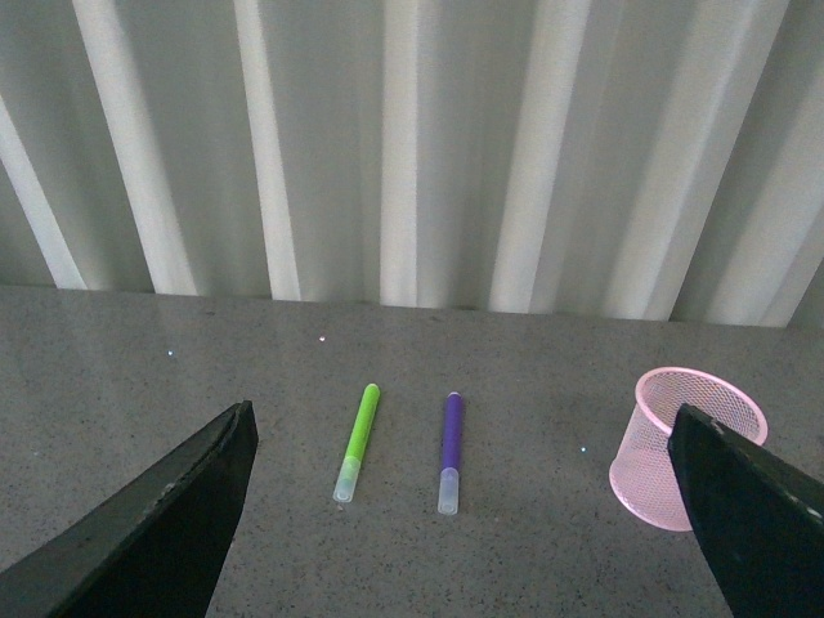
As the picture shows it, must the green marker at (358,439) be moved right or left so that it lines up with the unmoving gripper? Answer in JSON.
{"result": "right"}

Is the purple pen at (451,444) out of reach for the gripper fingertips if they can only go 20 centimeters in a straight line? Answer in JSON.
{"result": true}

